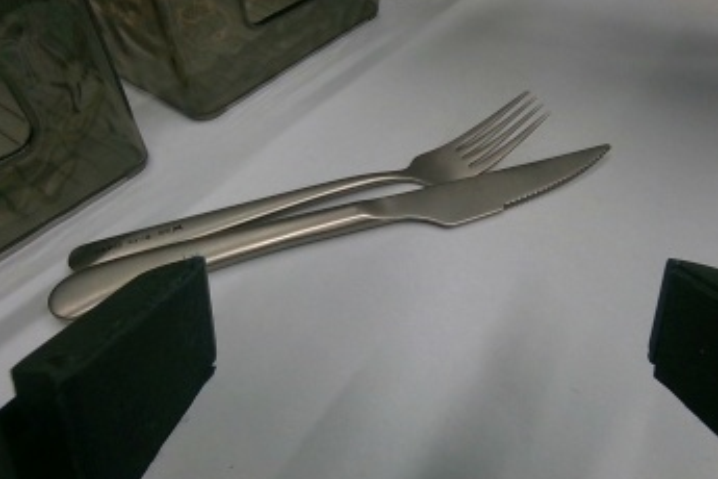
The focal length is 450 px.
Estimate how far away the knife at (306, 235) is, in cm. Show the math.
Actual span ≈ 21.3 cm
Edges: (51, 297), (587, 168)
Span in the image = √((587 − 51)² + (297 − 168)²) = 551 px
Depth = focal length × actual span / span in the image = 450 × 21.3 / 551 = 17.4 cm
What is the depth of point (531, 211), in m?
0.19
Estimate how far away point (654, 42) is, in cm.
29.5
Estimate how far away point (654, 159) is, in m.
0.22
